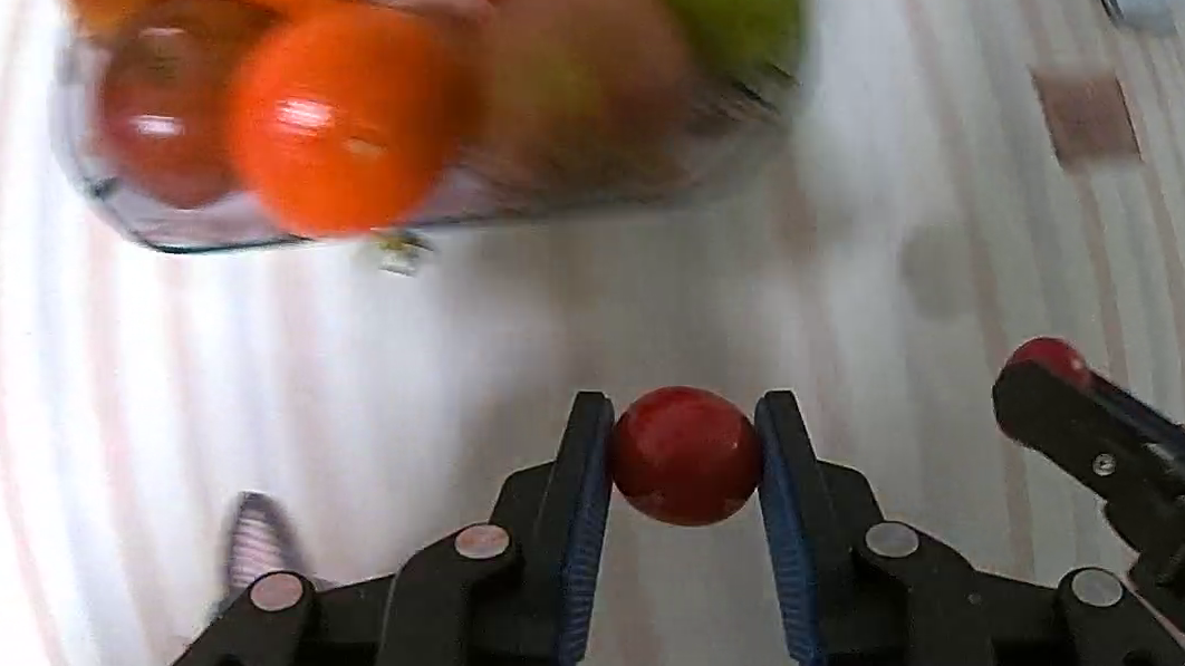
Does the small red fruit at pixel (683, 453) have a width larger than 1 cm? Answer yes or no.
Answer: yes
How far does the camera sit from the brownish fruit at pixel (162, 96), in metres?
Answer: Estimated at 0.142 m.
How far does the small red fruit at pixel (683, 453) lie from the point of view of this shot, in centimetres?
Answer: 10.5 cm from the camera.
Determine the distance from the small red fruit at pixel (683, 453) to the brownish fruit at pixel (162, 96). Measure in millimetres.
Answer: Approximately 160 mm.
